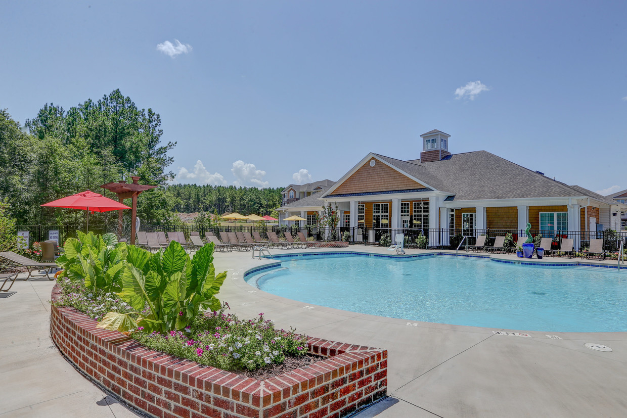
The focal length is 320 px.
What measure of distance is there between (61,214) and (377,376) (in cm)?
2184

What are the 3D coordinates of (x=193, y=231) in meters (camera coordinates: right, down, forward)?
(-7.25, 1.37, 19.47)

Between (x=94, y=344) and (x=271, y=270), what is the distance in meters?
8.44

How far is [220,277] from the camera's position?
302 centimetres

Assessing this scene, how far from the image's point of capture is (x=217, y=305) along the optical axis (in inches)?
115

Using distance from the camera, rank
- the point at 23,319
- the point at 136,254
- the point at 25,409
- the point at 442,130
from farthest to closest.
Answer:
the point at 442,130 → the point at 23,319 → the point at 136,254 → the point at 25,409

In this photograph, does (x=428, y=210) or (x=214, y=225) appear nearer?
(x=428, y=210)

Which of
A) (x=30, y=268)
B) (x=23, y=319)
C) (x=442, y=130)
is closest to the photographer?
(x=23, y=319)

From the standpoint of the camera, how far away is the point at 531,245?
1475cm

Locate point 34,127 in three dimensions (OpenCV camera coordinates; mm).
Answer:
(-26165, -7638, 30250)

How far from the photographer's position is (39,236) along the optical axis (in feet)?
42.1

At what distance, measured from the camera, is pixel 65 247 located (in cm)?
443

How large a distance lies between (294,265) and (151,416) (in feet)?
35.8

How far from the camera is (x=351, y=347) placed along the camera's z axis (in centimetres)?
272

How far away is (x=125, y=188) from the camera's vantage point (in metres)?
9.38

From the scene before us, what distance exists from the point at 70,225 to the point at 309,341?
19.6 meters

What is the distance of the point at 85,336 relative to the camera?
298cm

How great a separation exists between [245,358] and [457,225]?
21.5 meters

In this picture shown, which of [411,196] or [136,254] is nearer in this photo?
[136,254]

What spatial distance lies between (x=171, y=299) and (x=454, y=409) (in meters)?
2.34

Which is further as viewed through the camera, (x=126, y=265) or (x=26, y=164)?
(x=26, y=164)

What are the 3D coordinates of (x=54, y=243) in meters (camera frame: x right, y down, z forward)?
(-7.60, 1.01, 9.45)

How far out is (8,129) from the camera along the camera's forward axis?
17828 millimetres
